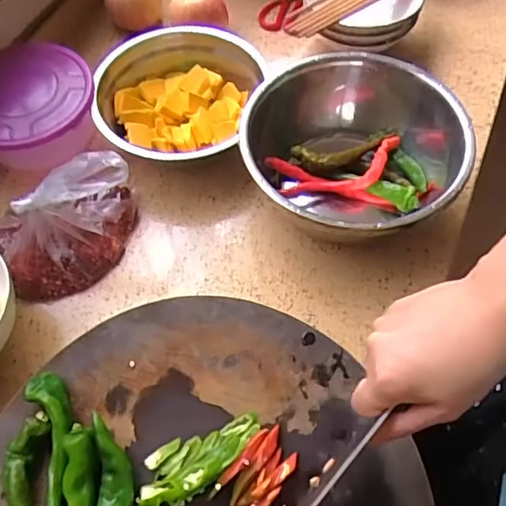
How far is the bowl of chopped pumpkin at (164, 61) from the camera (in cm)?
65.7
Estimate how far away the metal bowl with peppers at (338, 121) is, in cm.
59.2
